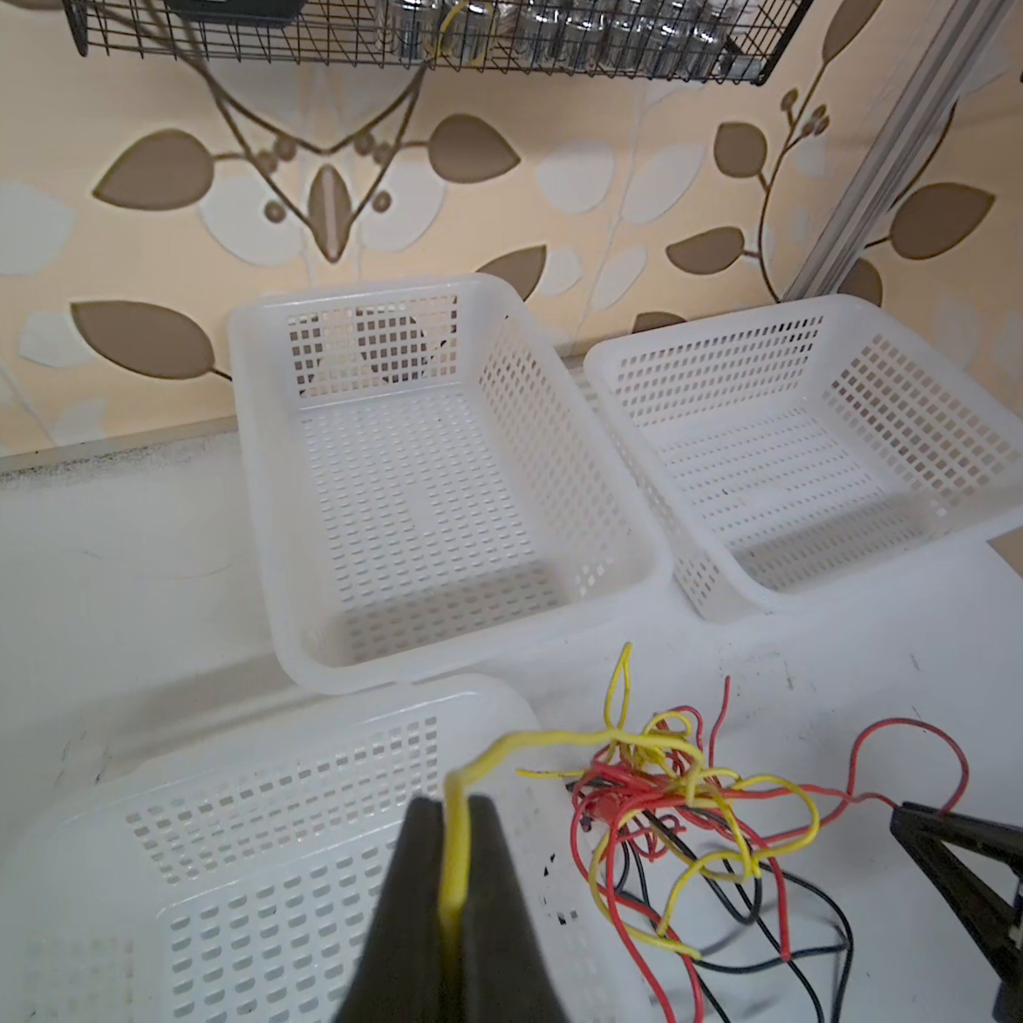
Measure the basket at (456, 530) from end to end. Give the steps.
Actual size ~ 26.3 cm
Edge pixels: (250, 505), (610, 446)
Apparent size = sqrt((610 - 250)**2 + (505 - 446)**2) = 365 px
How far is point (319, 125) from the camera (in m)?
0.43
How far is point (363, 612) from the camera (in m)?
0.45
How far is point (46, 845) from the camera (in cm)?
26.7
